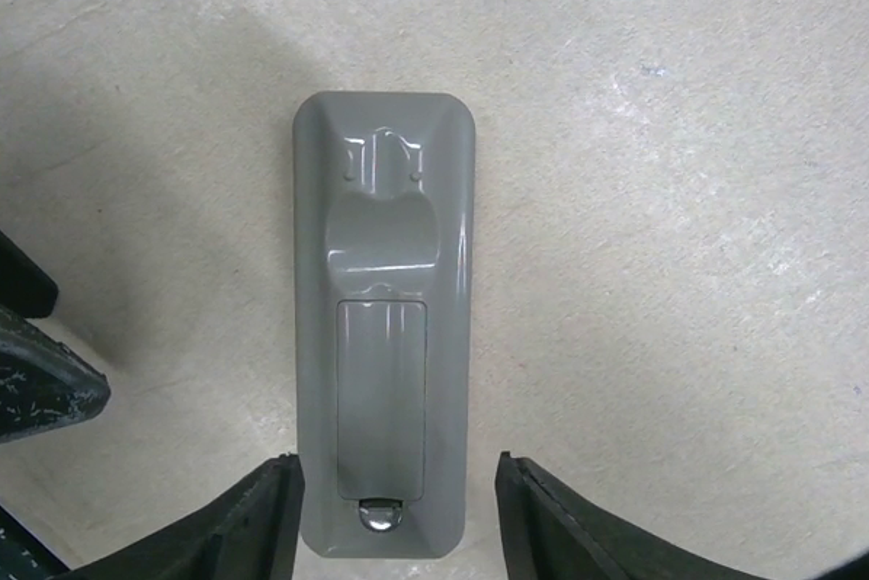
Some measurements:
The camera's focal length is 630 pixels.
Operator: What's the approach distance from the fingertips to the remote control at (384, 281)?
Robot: The remote control at (384, 281): 0.044 m.
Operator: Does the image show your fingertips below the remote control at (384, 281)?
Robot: Yes.
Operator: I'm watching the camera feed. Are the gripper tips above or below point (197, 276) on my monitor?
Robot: In the picture, the gripper tips are below point (197, 276).
